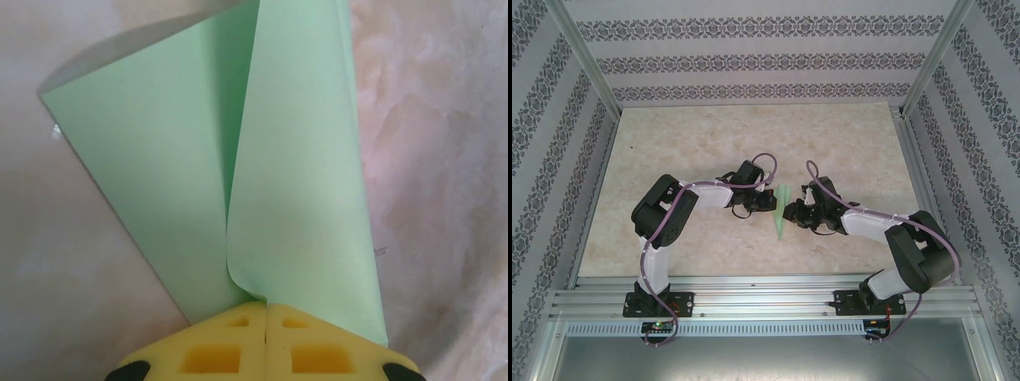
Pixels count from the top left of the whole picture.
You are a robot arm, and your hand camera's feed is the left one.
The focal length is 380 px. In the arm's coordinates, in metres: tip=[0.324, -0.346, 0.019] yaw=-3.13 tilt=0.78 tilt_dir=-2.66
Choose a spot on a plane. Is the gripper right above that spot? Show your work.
Plane: pixel (288, 172)
Going straight down, the gripper lands at: (260, 319)
Error right in the image ≈ 0.004 m
Error up in the image ≈ 0.038 m
Image right, in the arm's axes = (cos(yaw), sin(yaw)) = (cos(-3.13), sin(-3.13)) = (-1.000, -0.012)
Image up, in the arm's axes = (-sin(yaw), cos(yaw)) = (0.012, -1.000)
Move = error right × image right + error up × image up = 0.004 × (-1.000, -0.012) + 0.038 × (0.012, -1.000) = (-0.004, -0.038) m
Goal = tip + move = (0.324, -0.346) + (-0.004, -0.038) = (0.320, -0.384) m
Distance to move = √((-0.004)² + (-0.038)²) = 0.038 m
Lined up (within 0.02 m)? 0.038 ≥ 0.02, so no
